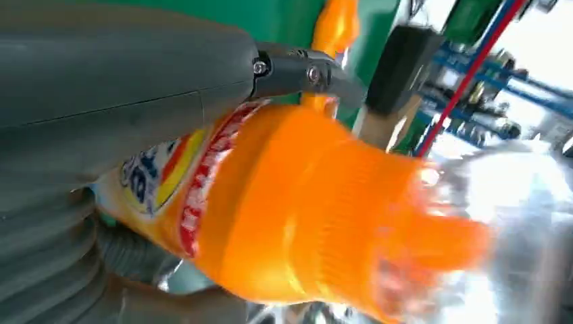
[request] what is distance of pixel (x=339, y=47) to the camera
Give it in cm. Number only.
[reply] 50.6
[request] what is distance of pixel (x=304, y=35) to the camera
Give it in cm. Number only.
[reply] 50.2
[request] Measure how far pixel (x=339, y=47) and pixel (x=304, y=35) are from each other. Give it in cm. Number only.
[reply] 6.5
